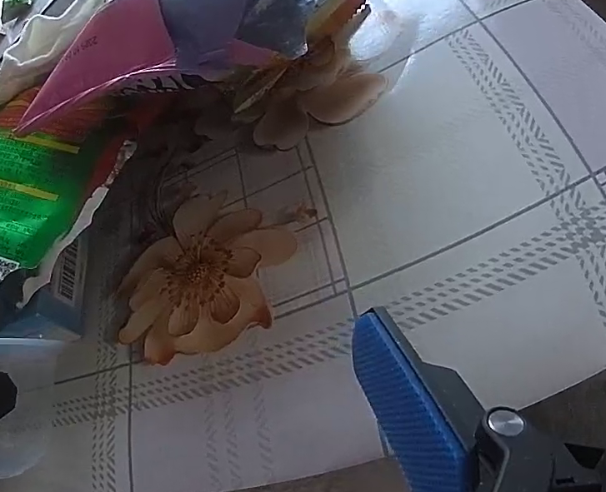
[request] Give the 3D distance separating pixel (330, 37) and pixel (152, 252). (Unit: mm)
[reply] Approx. 144 millimeters.
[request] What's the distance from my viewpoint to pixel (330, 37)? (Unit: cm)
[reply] Approx. 25.4 centimeters.
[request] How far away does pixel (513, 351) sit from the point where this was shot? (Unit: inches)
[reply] Approx. 6.0 inches.
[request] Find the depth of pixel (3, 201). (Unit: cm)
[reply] Approx. 20.8 centimeters.
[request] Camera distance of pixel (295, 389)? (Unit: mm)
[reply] Approx. 178 millimeters.
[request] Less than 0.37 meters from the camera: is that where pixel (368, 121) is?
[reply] Yes.
